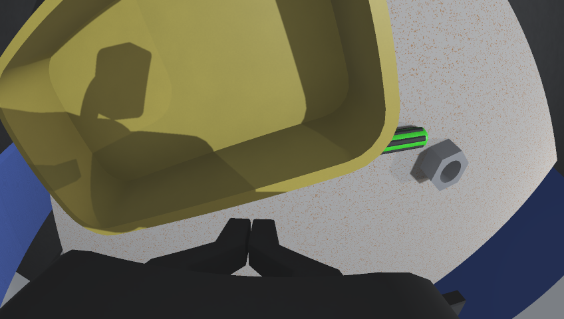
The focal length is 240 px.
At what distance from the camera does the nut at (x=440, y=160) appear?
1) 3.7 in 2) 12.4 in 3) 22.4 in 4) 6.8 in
4) 6.8 in
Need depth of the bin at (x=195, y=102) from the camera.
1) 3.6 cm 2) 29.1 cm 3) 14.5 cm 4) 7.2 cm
3) 14.5 cm
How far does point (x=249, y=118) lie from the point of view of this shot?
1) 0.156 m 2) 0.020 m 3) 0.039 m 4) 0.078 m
1) 0.156 m
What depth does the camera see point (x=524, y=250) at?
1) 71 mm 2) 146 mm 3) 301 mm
3) 301 mm
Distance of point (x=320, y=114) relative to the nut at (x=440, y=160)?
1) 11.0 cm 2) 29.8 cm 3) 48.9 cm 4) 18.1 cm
1) 11.0 cm
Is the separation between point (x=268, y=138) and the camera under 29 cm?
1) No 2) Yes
2) Yes
